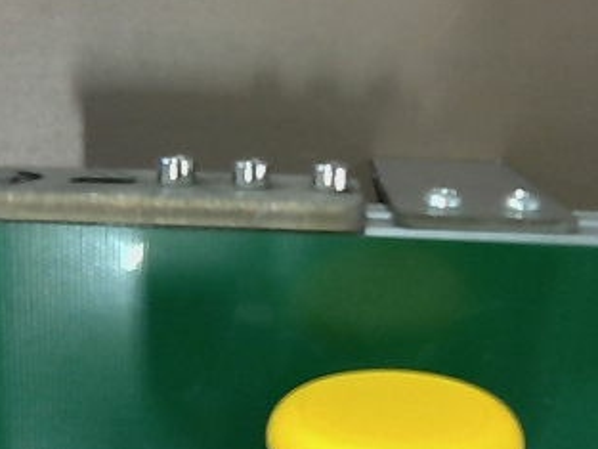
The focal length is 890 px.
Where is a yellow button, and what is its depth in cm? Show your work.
Location: (392, 444)
Endpoints: (268, 446), (524, 446)
Size in the image = 524 - 268 = 256 px
Actual size: about 3.9 cm
Depth = focal length * actual size / size in the image = 890 * 3.9 / 256 = 13.6 cm
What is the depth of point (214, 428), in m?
0.167
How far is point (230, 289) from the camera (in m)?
0.161
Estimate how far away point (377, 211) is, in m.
0.168
